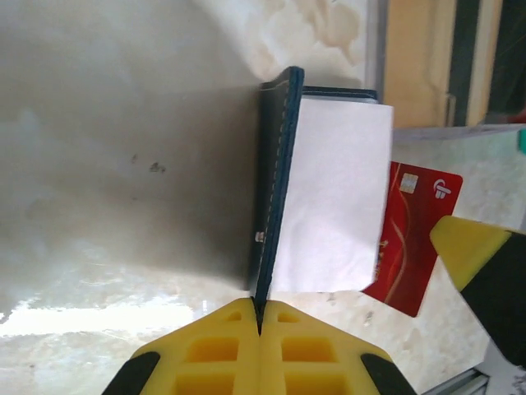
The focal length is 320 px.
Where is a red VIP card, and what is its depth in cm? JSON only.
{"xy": [422, 195], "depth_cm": 18.3}
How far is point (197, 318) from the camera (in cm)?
15.2
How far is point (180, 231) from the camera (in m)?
0.14
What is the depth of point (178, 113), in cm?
12.8
